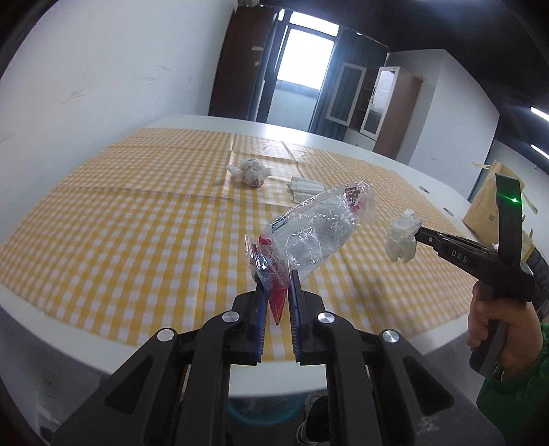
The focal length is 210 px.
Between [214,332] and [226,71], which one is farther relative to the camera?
[226,71]

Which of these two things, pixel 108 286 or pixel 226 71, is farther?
pixel 226 71

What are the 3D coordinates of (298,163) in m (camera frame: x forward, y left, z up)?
(0.601, -0.064, 0.189)

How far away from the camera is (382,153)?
236.4cm

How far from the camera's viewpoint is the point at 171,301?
0.183 meters

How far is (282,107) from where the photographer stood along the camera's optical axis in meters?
3.228

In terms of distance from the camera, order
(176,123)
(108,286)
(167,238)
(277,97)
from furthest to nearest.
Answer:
(277,97) → (176,123) → (167,238) → (108,286)

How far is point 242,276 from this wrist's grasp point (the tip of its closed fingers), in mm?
113

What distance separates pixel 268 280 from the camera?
0.100 metres

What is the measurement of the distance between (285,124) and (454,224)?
133.24 inches

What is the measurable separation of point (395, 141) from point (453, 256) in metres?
2.752

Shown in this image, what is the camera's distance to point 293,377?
0.496 ft

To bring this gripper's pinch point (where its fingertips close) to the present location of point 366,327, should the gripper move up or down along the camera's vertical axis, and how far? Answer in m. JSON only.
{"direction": "down", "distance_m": 0.081}

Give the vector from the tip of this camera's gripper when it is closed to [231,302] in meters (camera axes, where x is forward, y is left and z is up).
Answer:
(0.072, 0.046, -0.042)

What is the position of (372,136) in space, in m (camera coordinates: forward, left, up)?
(2.337, -1.226, 1.172)

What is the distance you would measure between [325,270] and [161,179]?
13.40 inches

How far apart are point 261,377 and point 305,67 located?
12.734 ft

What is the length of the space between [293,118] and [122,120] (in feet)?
10.858

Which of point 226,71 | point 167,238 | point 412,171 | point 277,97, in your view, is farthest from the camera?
point 277,97

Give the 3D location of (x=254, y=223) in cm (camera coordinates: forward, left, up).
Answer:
(31.9, 3.4, 0.6)

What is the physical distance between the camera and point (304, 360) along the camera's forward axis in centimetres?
6.3

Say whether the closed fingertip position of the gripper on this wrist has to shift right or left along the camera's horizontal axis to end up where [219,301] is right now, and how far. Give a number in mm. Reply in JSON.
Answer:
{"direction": "left", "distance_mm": 59}

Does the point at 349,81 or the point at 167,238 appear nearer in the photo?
the point at 167,238

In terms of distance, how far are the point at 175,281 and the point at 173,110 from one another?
126.2 centimetres

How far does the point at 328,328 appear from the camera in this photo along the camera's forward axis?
7.0cm

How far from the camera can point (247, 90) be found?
1973 millimetres

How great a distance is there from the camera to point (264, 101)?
2.983m
